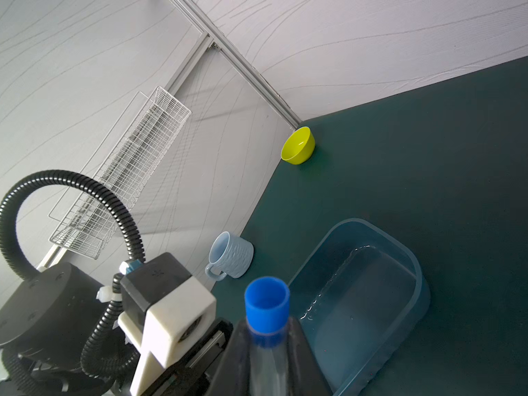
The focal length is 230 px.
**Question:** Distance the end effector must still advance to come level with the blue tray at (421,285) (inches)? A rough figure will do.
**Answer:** 5 in

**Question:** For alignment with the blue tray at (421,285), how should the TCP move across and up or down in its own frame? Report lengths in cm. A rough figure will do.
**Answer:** right 17 cm and down 11 cm

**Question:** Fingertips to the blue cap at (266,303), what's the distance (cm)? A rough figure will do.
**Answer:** 2 cm

